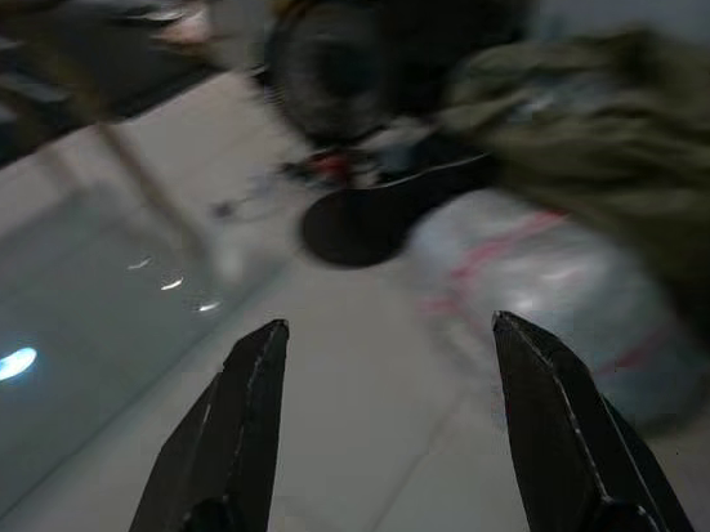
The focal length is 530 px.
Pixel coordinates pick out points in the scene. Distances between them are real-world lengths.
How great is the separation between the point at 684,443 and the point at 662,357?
6.20 inches

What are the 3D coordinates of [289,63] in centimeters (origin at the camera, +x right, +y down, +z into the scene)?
(-13.4, -41.2, 107.2)

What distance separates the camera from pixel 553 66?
40.37 inches

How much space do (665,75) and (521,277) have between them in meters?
0.467

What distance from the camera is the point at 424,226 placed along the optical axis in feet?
3.426

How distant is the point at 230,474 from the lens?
69 millimetres

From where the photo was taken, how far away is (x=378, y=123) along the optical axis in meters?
1.097

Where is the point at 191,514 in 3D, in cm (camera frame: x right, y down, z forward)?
(-2.0, 3.1, 6.4)

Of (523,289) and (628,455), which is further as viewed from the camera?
(523,289)

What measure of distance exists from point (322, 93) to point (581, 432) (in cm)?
108.0

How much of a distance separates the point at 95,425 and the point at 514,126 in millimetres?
962

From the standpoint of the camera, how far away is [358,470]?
90.4 centimetres

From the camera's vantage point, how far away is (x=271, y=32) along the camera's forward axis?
1061 millimetres

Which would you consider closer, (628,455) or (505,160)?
(628,455)

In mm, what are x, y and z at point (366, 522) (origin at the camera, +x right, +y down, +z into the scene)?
(19, 412, 845)

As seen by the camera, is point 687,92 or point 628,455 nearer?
point 628,455

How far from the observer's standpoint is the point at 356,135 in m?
1.111

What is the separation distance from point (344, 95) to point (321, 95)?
0.158ft

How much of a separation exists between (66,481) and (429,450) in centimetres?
64.4

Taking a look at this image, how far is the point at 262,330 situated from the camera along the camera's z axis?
102 millimetres

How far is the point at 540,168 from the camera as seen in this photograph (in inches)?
36.38
